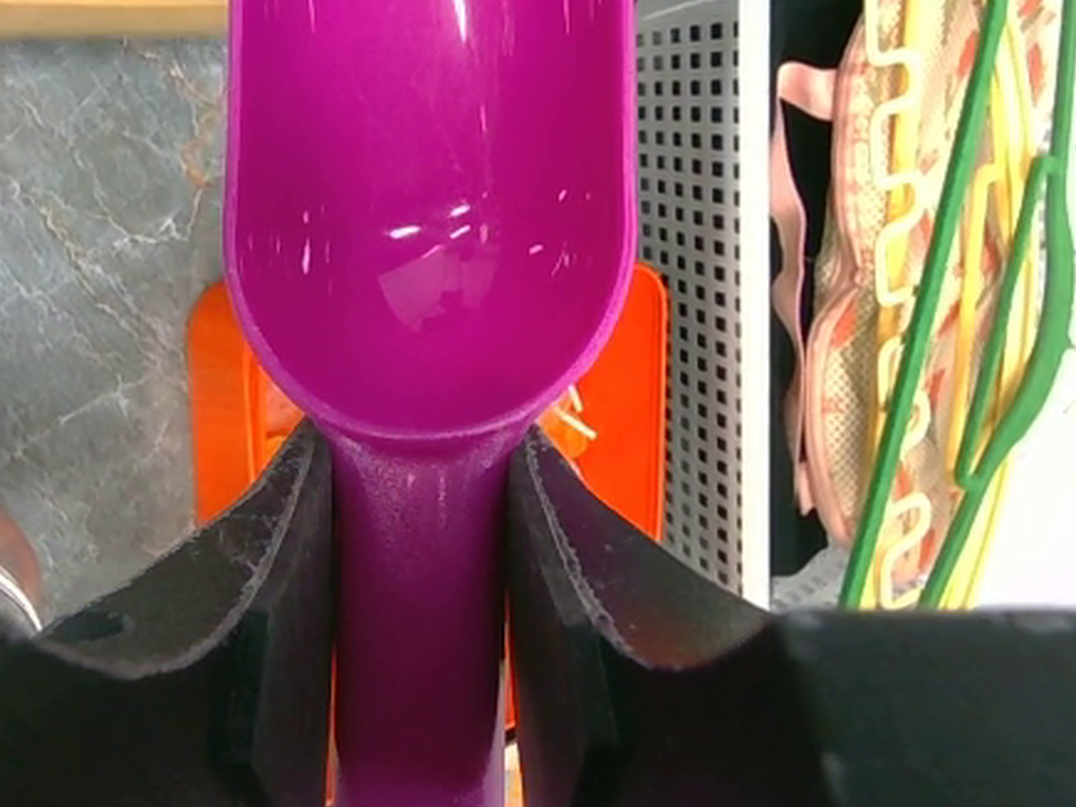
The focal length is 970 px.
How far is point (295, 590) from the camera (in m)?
0.087
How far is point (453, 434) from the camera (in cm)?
12.0
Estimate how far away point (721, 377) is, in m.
0.386
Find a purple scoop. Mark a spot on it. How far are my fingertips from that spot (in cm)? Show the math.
Where the fingertips would meet: pixel (423, 439), depth ≈ 14.9 cm
Purple scoop: pixel (431, 152), depth ≈ 13.4 cm
Ahead = object depth - fingertip depth = 13.4 - 14.9 = -1.5 cm
Right of the fingertips ≈ 0.1 cm
Down from the fingertips ≈ -4.2 cm
Total distance = √(ahead² + right² + down²) = √((-1.5)² + 0.1² + (-4.2)²) = 4.5 cm
